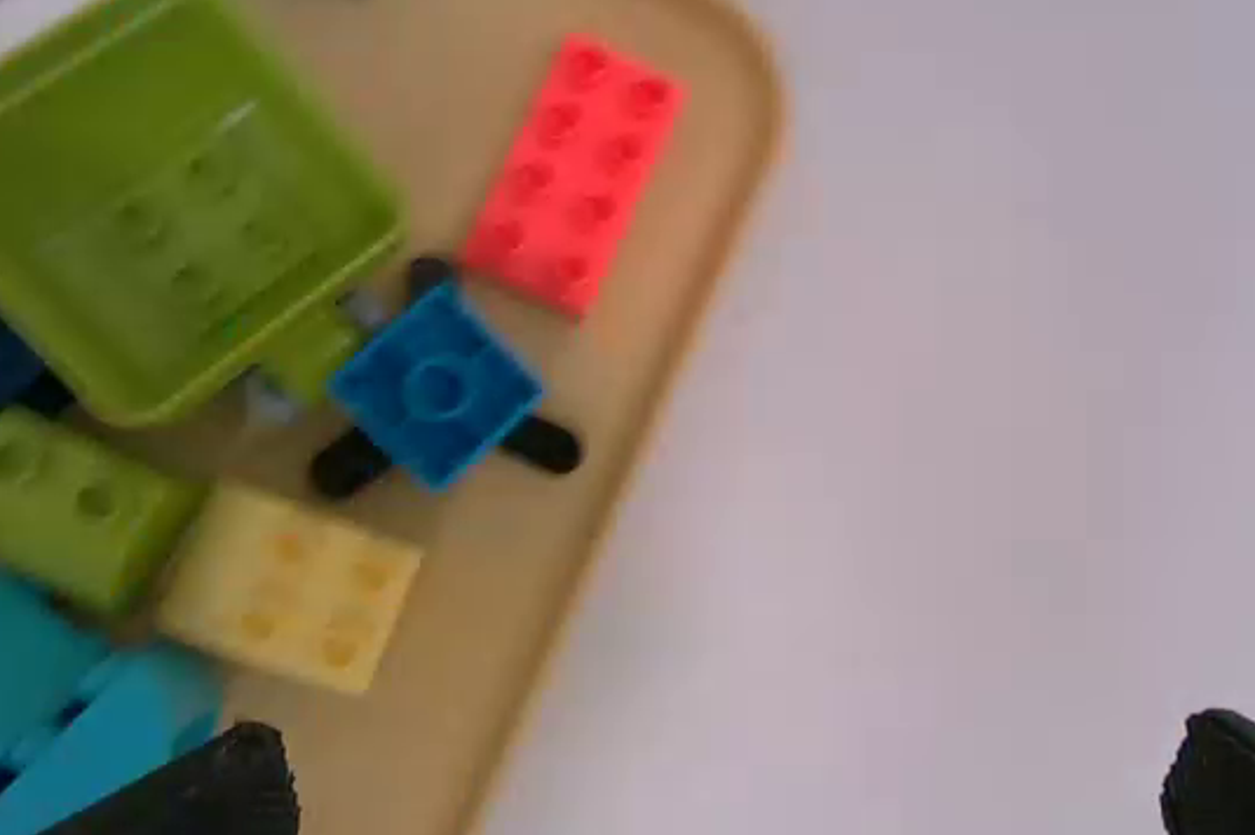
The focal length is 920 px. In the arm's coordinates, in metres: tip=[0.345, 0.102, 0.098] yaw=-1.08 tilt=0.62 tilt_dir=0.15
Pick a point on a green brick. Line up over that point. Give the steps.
Green brick: pixel (76, 510)
Going straight down, the gripper lands at: (609, 646)
Gap right in the picture ≈ -0.102 m
Gap up in the picture ≈ 0.030 m
Picture right, in the arm's axes = (cos(yaw), sin(yaw)) = (cos(-1.08), sin(-1.08)) = (0.471, -0.882)
Picture up, in the arm's axes = (-sin(yaw), cos(yaw)) = (0.882, 0.471)
Move = gap right · picture right + gap up · picture up = -0.102 · (0.471, -0.882) + 0.030 · (0.882, 0.471) = (-0.022, 0.104) m
Target = tip + move = (0.345, 0.102) + (-0.022, 0.104) = (0.323, 0.206) m
Length of the move = √((-0.022)² + 0.104²) = 0.106 m
Lined up already (within 0.02 m)? 0.106 ≥ 0.02, so no
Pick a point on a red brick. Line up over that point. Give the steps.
Red brick: pixel (575, 177)
Going straight down, the gripper lands at: (609, 646)
Gap right in the picture ≈ -0.010 m
Gap up in the picture ≈ 0.110 m
Picture right, in the arm's axes = (cos(yaw), sin(yaw)) = (cos(-1.08), sin(-1.08)) = (0.471, -0.882)
Picture up, in the arm's axes = (-sin(yaw), cos(yaw)) = (0.882, 0.471)
Move = gap right · picture right + gap up · picture up = -0.010 · (0.471, -0.882) + 0.110 · (0.882, 0.471) = (0.092, 0.061) m
Target = tip + move = (0.345, 0.102) + (0.092, 0.061) = (0.437, 0.163) m
Length of the move = √(0.092² + 0.061²) = 0.110 m
Lined up already (within 0.02 m)? 0.110 ≥ 0.02, so no
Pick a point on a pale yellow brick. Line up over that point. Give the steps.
Pale yellow brick: pixel (289, 587)
Going straight down, the gripper lands at: (609, 646)
Gap right in the picture ≈ -0.067 m
Gap up in the picture ≈ 0.015 m
Picture right, in the arm's axes = (cos(yaw), sin(yaw)) = (cos(-1.08), sin(-1.08)) = (0.471, -0.882)
Picture up, in the arm's axes = (-sin(yaw), cos(yaw)) = (0.882, 0.471)
Move = gap right · picture right + gap up · picture up = -0.067 · (0.471, -0.882) + 0.015 · (0.882, 0.471) = (-0.018, 0.066) m
Target = tip + move = (0.345, 0.102) + (-0.018, 0.066) = (0.327, 0.168) m
Length of the move = √((-0.018)² + 0.066²) = 0.068 m
Lined up already (within 0.02 m)? 0.068 ≥ 0.02, so no
